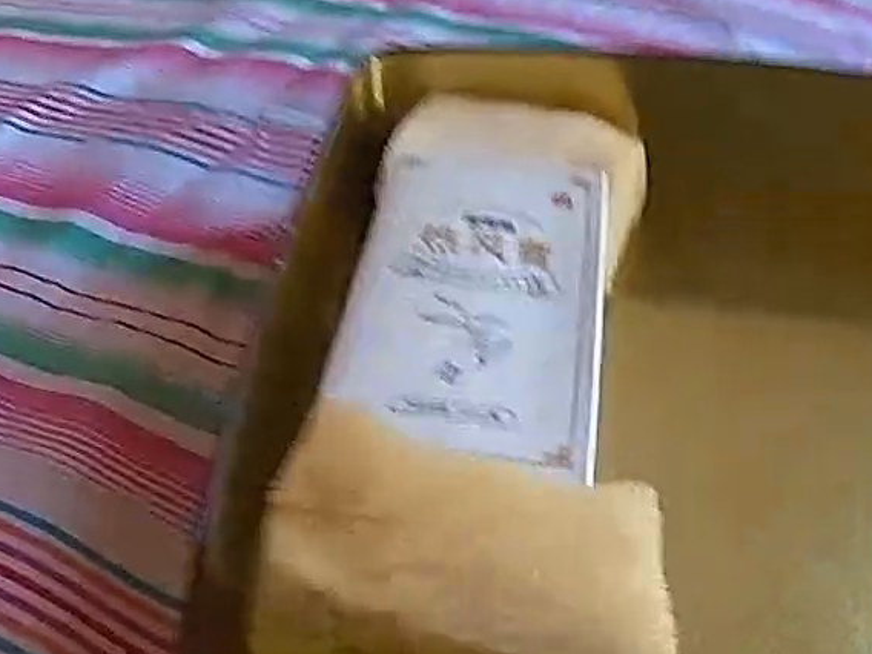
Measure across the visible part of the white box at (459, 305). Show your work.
Actual size ≈ 5.1 cm
Edges: (352, 288), (600, 328)
Size in pixels = √((600 - 352)² + (328 - 288)²) = 251 px
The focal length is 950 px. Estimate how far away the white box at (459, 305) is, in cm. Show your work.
Depth = focal length · actual size / size in pixels = 950 · 5.1 / 251 = 19.3 cm
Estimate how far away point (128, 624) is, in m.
0.198
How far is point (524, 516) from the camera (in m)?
0.138
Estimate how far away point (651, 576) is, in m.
0.139
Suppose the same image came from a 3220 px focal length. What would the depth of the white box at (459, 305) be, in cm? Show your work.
Depth = focal length · actual size / size in pixels = 3220 · 5.1 / 251 = 65.4 cm
